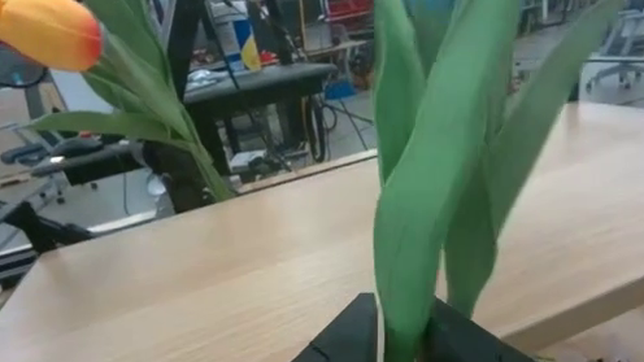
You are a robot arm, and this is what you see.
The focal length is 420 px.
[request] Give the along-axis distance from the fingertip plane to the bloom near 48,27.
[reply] around 9.6 cm
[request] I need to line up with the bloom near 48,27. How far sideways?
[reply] left: 13.7 cm
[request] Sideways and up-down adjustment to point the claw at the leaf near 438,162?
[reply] right: 0.6 cm; up: 4.0 cm
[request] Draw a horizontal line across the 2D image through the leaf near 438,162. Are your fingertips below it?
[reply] yes
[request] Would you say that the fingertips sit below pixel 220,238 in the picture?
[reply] yes
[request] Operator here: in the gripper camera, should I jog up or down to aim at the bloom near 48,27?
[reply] up
